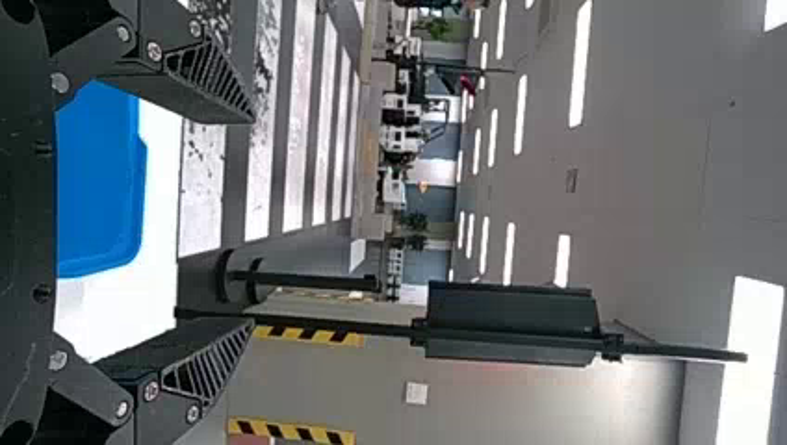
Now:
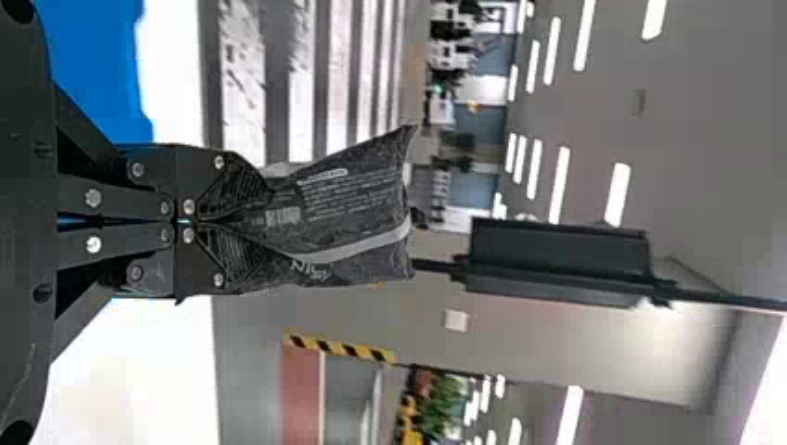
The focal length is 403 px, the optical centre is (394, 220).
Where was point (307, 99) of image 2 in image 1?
[265, 172]
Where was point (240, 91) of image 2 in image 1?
[199, 161]
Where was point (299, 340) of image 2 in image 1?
[247, 425]
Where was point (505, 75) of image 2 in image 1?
[453, 158]
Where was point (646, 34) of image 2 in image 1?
[572, 122]
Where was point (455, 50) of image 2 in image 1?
[405, 135]
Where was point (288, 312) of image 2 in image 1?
[236, 393]
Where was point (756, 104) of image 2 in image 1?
[666, 180]
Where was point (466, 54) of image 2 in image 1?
[416, 139]
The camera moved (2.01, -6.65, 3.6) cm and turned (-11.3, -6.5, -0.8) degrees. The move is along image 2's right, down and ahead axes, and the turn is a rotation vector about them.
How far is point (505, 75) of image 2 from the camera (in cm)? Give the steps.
Match in image 1: (453, 158)
Lens distortion: small
Corrected for the turn = (453, 158) rotated by (11.3, 6.5, 0.8) degrees = (507, 71)
Shift in y = 71 − 75 = -4 px, too small to triangulate
Depth ≈ 1148.1 cm
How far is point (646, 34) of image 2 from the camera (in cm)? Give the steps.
Match in image 1: (572, 122)
Lens distortion: small
Corrected for the turn = (572, 122) rotated by (11.3, 6.5, 0.8) degrees = (648, 26)
Shift in y = 26 − 34 = -8 px, too small to triangulate
Depth ≈ 374.5 cm
